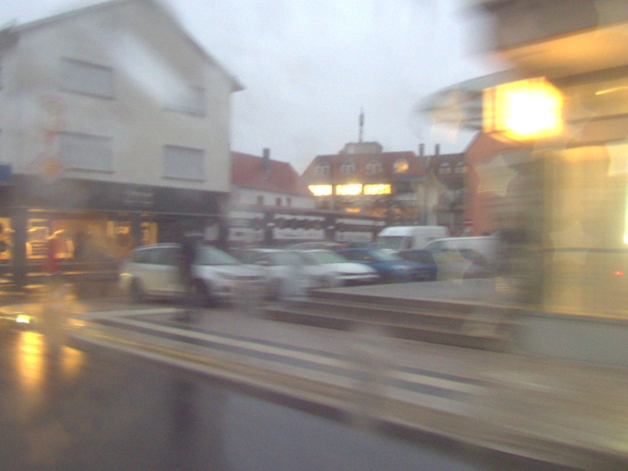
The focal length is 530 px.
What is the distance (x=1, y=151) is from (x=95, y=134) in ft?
12.8

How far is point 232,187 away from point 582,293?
2611cm

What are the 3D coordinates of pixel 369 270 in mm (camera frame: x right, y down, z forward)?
(1707, 1058, 16527)

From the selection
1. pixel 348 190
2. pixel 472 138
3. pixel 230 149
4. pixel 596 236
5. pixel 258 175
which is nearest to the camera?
pixel 596 236

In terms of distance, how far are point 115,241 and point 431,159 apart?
60.7m

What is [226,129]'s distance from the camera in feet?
91.7

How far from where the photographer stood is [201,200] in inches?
1061

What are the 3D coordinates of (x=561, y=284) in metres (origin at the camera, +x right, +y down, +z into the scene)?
(3.17, 0.61, 6.99)

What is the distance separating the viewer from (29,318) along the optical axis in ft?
32.9

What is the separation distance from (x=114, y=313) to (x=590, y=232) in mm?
7942

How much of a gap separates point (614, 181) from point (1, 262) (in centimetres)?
2312

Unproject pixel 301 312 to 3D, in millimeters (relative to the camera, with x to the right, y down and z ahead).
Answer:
(-245, 1373, 9604)

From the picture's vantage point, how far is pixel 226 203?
27969 millimetres

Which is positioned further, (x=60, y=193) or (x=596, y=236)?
(x=60, y=193)

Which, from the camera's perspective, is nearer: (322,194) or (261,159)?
(261,159)

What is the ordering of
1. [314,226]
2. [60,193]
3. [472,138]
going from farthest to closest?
[314,226] → [472,138] → [60,193]

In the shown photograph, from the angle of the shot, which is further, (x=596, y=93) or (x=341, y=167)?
(x=341, y=167)

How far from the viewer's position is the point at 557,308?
6.96 m

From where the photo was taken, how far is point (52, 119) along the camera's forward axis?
71.4 feet

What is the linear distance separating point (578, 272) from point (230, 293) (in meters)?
7.28

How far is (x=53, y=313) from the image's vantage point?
9.60 m

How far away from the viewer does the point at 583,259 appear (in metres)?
6.85

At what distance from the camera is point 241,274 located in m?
12.1
